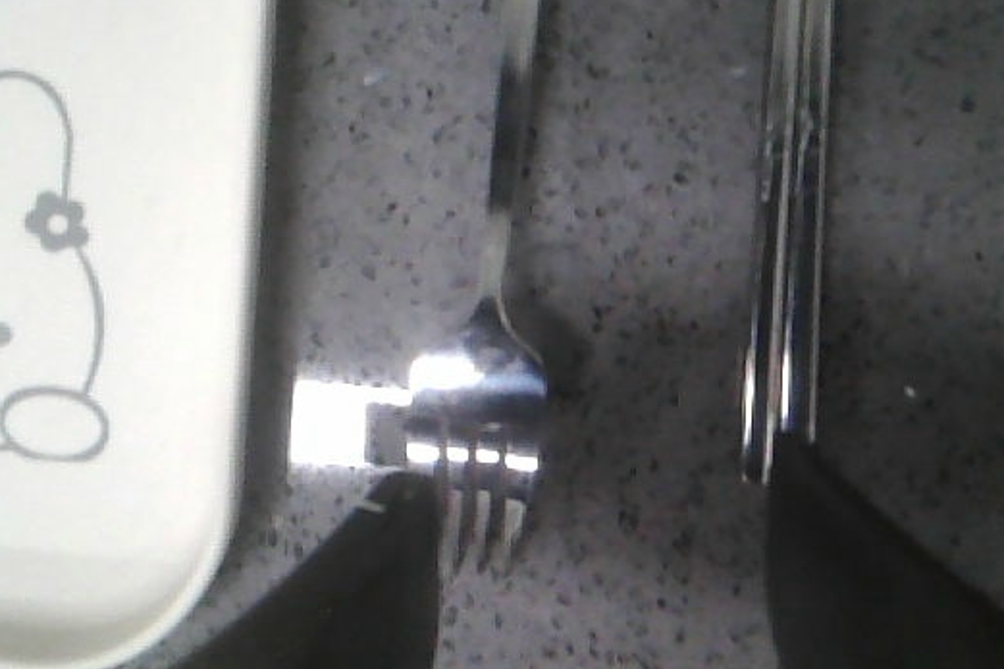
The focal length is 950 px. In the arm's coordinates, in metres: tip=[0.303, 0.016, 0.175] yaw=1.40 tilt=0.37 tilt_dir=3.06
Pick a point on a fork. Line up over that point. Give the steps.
Fork: pixel (473, 425)
Going straight down, the gripper lands at: (621, 445)
Error right in the picture: about -0.027 m
Error up in the picture: about 0.005 m
Picture right, in the arm's axes = (cos(yaw), sin(yaw)) = (cos(1.40), sin(1.40)) = (0.170, 0.985)
Picture up, in the arm's axes = (-sin(yaw), cos(yaw)) = (-0.985, 0.170)
Move = error right * picture right + error up * picture up = -0.027 * (0.170, 0.985) + 0.005 * (-0.985, 0.170) = (-0.010, -0.026) m
New position = tip + move = (0.303, 0.016) + (-0.010, -0.026) = (0.293, -0.010) m
Distance to move = sqrt((-0.010)^2 + (-0.026)^2) = 0.028 m
Lined up already (within 0.02 m)? 0.028 >= 0.02, so no
